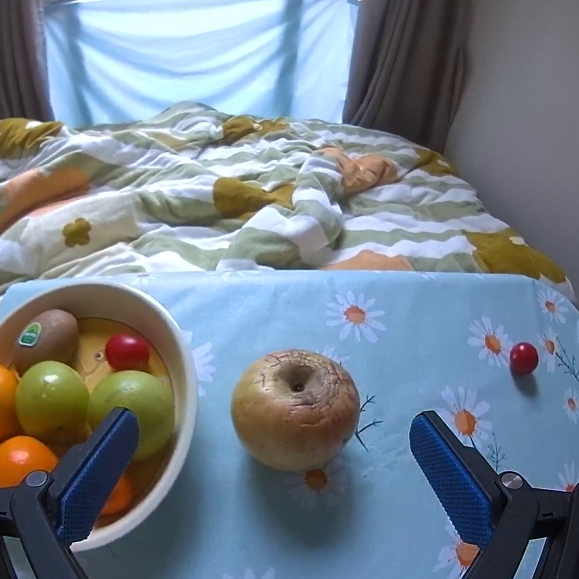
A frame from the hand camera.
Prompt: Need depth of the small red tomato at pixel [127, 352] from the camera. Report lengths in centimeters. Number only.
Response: 19.9

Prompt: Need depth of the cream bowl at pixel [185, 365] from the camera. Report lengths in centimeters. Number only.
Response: 19.1

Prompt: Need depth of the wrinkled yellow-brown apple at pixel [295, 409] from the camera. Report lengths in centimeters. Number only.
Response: 15.2

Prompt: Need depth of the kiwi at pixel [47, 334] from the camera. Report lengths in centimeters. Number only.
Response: 18.7

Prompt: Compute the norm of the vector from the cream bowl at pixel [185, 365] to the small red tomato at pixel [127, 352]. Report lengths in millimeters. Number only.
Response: 45

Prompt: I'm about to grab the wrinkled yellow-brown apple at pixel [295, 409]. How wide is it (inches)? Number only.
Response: 2.7

